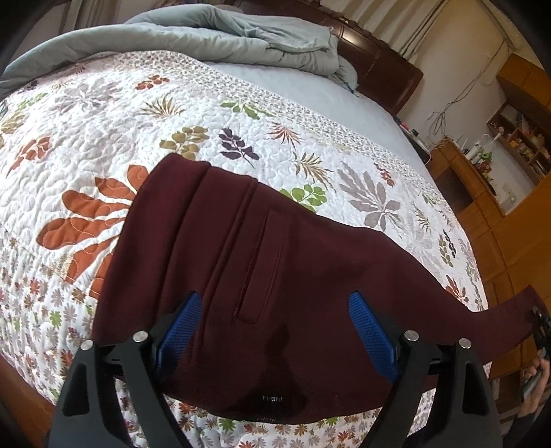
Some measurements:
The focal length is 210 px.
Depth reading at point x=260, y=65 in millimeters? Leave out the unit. 705
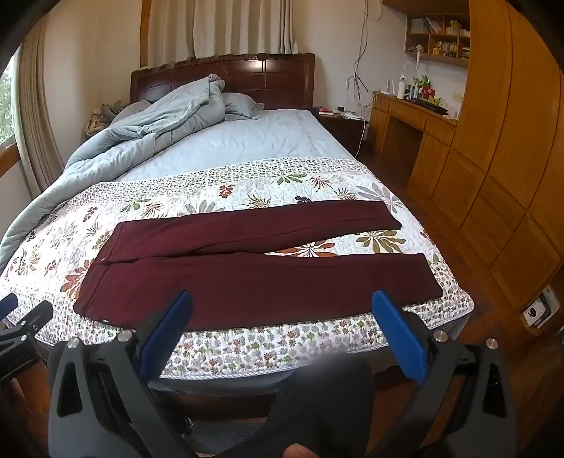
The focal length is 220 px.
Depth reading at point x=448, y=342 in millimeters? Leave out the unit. 61
